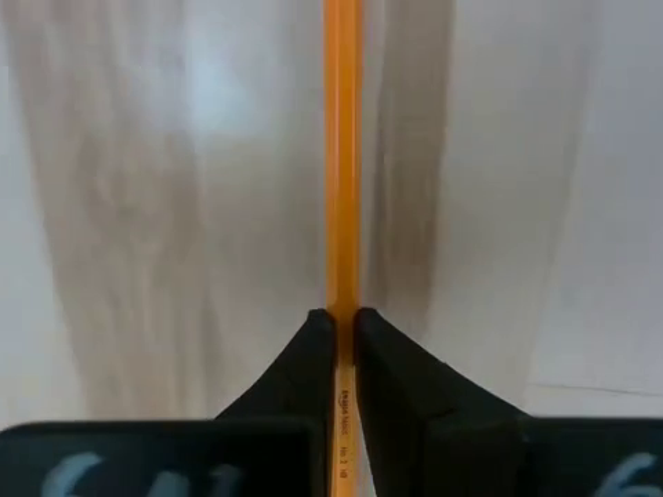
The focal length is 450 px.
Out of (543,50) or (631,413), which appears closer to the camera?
(543,50)

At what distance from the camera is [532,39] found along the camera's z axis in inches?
3.66

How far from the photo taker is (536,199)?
0.341 feet

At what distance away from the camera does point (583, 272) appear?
109 millimetres

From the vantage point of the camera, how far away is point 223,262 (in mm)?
117

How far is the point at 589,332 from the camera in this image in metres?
0.11

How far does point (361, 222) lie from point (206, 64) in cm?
5.0

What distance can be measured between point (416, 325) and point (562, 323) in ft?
0.12

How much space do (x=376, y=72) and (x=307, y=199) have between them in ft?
0.11

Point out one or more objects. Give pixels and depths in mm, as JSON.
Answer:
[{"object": "pencil", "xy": [340, 166], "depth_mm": 97}]

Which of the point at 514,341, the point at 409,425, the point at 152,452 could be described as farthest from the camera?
the point at 514,341

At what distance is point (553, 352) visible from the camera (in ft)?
0.38

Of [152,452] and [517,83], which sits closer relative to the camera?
[152,452]

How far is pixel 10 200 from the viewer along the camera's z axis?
11.7 cm

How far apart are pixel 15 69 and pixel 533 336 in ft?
0.47

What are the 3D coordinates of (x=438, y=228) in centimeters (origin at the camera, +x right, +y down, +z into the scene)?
(2.5, -0.5, 10.8)

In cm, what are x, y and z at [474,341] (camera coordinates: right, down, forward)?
(3.7, 2.4, 11.8)

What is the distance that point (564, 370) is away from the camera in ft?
0.39
